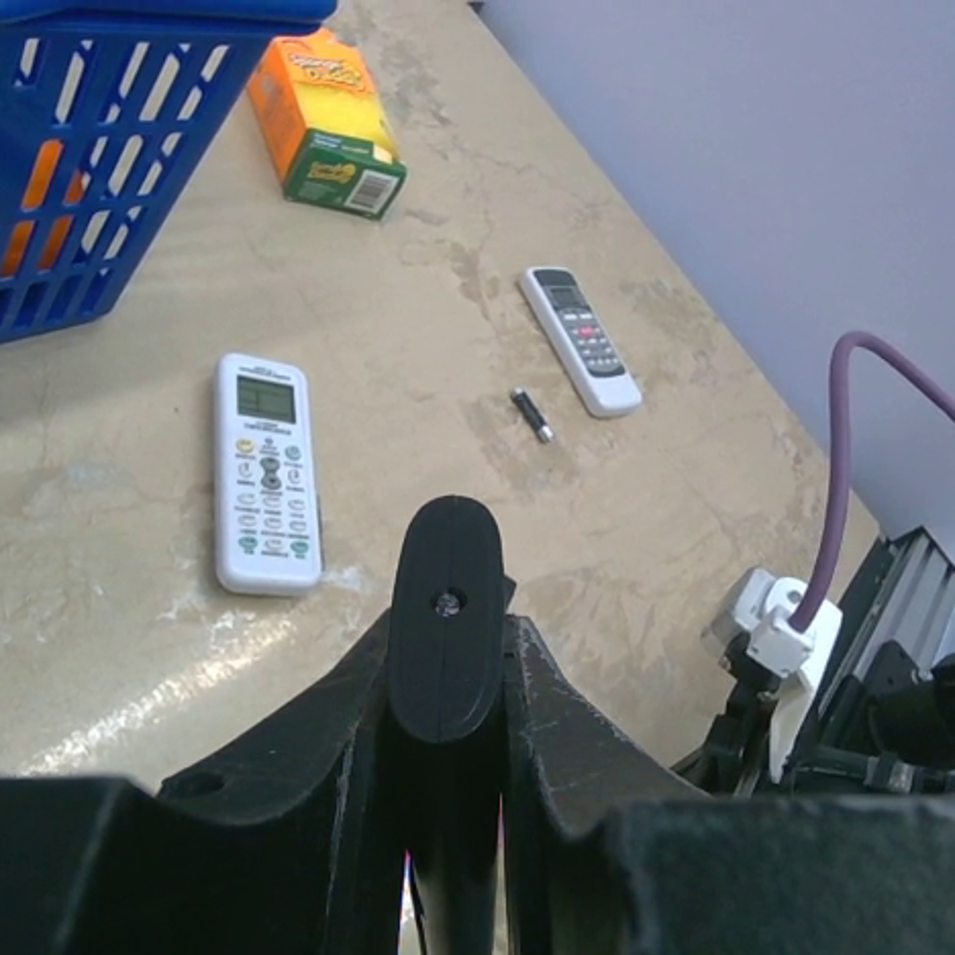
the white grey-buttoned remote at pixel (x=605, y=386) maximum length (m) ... 0.13
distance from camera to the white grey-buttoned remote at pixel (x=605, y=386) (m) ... 0.60
